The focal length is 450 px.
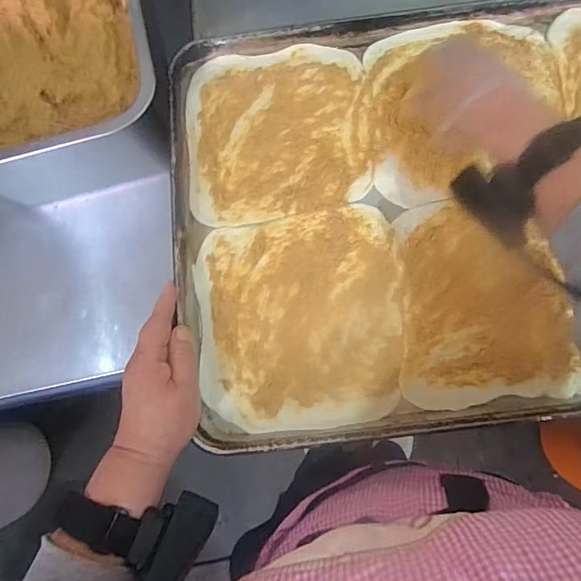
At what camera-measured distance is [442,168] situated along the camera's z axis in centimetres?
41.8

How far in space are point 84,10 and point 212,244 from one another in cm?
30.6

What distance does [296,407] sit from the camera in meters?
0.411

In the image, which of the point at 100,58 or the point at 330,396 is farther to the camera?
the point at 100,58

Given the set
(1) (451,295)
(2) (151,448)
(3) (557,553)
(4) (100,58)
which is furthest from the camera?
(4) (100,58)

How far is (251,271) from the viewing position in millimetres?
428

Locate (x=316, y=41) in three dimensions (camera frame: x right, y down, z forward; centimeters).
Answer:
(2.8, -26.9, 44.8)

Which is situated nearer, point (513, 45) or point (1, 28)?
point (513, 45)

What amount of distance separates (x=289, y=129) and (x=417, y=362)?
0.859 ft

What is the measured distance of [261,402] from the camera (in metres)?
0.417

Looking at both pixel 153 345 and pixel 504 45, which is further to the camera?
pixel 504 45

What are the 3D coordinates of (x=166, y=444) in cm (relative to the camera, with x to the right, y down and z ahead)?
(-9.4, 11.6, 37.3)

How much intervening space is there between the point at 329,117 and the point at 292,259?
0.156 m

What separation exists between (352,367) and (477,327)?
12.0 cm

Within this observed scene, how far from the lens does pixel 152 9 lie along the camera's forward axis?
2.053 feet

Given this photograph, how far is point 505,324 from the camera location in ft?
1.311

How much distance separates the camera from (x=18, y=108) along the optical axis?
502 mm

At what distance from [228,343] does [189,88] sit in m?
0.273

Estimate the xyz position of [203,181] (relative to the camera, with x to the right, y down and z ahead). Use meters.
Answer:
(-0.086, -0.113, 0.448)

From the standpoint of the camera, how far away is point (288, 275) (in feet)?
1.390

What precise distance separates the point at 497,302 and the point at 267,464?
1.045m

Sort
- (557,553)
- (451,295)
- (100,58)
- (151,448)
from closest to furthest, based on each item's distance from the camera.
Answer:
(557,553) < (151,448) < (451,295) < (100,58)

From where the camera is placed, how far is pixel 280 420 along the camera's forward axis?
1.350 ft
